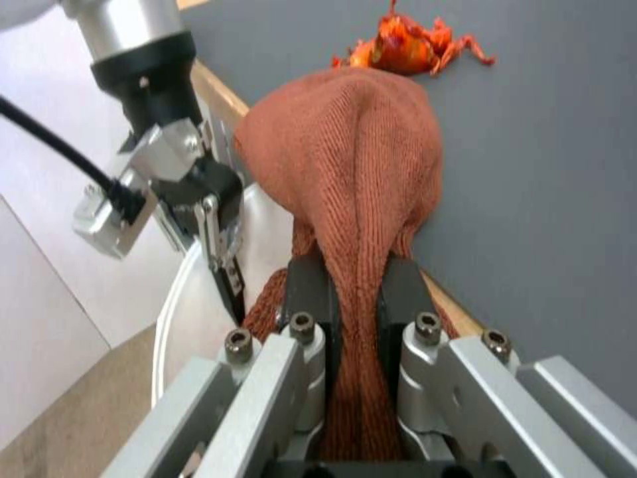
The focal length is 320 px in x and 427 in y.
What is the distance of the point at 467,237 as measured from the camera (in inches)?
6.33

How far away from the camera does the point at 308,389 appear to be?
0.09 metres

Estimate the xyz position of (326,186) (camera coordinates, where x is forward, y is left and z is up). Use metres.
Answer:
(0.115, -0.002, 0.015)

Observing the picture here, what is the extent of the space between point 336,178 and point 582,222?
133 mm

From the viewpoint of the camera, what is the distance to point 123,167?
0.20 metres

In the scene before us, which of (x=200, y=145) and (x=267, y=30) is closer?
(x=200, y=145)

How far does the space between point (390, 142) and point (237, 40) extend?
0.28 meters

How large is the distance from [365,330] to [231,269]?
0.645ft

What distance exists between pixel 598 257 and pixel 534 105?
113 millimetres

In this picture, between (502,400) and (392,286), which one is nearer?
(502,400)

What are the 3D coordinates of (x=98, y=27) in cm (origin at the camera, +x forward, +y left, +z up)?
(19.1, 13.2, 9.6)

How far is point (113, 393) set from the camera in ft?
3.03

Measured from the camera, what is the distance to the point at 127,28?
0.19 meters

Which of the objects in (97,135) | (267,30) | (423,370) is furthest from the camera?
(97,135)

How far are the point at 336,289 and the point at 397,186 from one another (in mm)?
42

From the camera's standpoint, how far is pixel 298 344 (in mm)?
80

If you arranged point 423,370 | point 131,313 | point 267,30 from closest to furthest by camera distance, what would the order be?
point 423,370
point 267,30
point 131,313

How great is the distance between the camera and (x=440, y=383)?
8.2 centimetres

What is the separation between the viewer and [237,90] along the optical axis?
28.1 cm

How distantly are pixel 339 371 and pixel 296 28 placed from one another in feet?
1.08

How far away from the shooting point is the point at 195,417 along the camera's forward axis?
70mm

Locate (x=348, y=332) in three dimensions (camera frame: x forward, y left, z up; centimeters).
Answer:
(10.3, -0.9, -2.1)

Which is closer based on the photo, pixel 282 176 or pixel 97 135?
pixel 282 176
